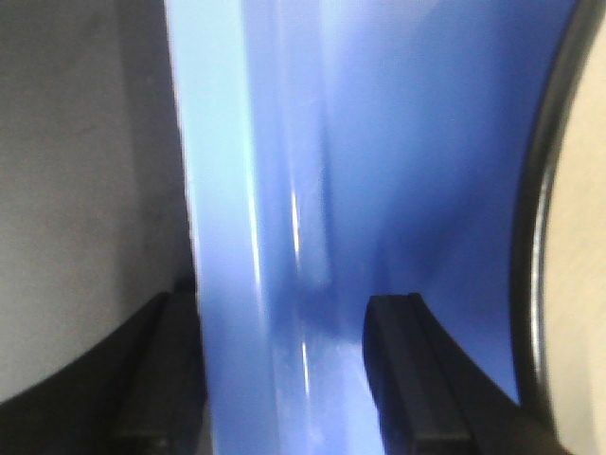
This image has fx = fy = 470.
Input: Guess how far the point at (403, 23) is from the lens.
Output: 12.6 cm
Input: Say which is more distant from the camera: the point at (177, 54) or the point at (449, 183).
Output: The point at (449, 183)
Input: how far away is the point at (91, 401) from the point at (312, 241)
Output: 7.3 cm
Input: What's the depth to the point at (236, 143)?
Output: 10.0 cm
